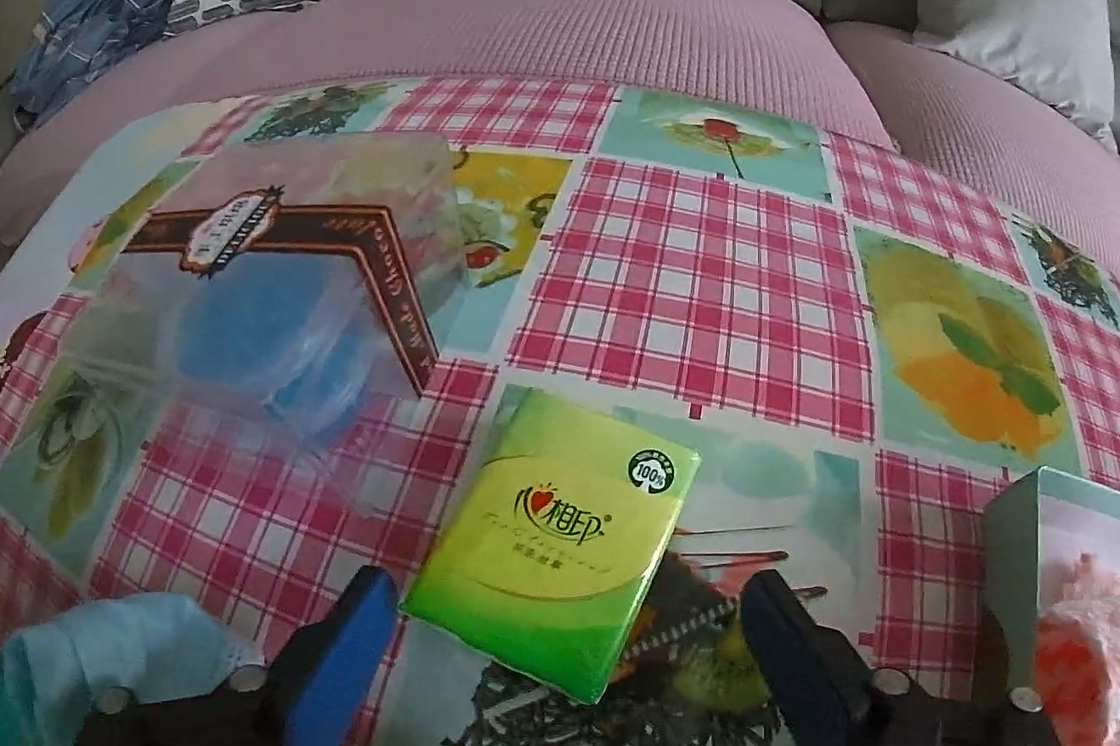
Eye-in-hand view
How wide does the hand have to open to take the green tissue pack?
roughly 4.6 centimetres
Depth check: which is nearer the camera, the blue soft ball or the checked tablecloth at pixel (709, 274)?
the blue soft ball
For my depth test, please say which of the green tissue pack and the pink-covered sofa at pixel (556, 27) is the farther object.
the pink-covered sofa
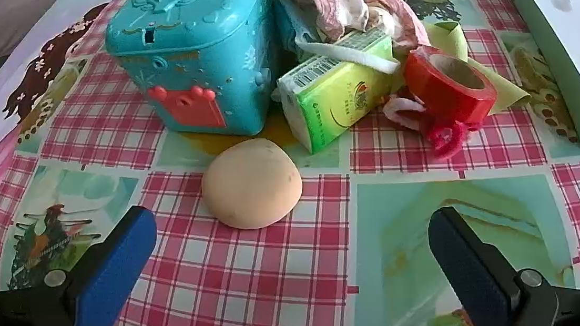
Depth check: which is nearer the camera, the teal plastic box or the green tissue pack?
the teal plastic box
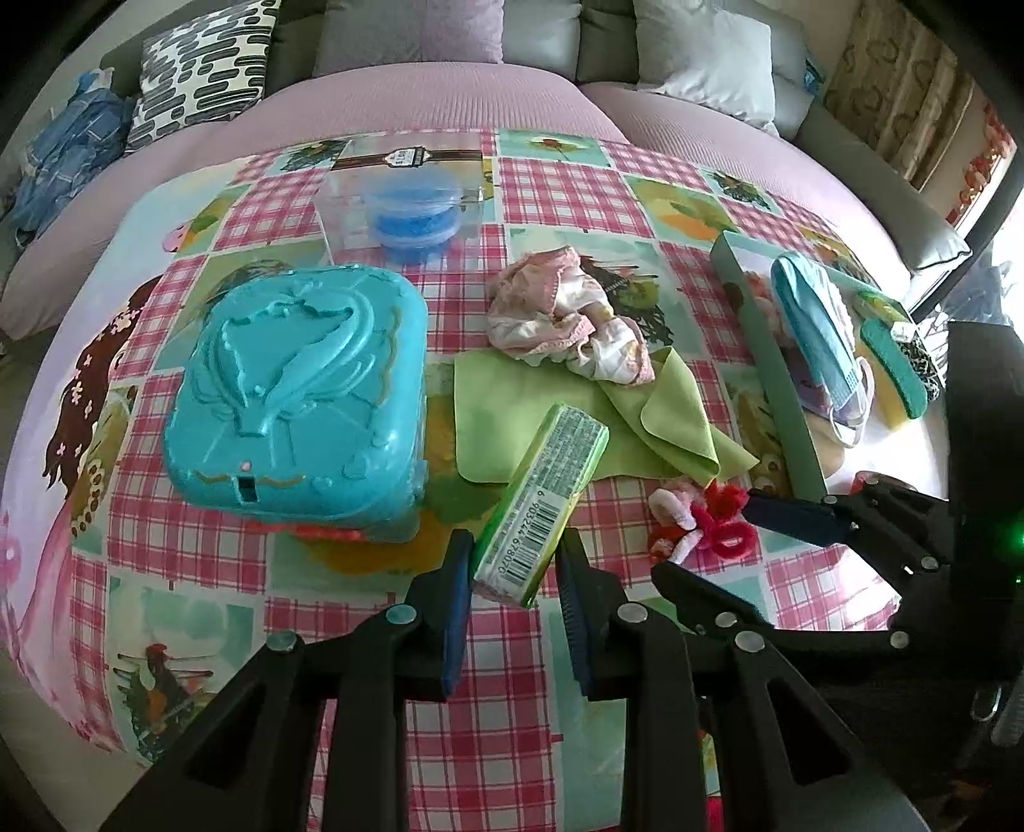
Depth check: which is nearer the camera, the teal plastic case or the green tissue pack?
the teal plastic case
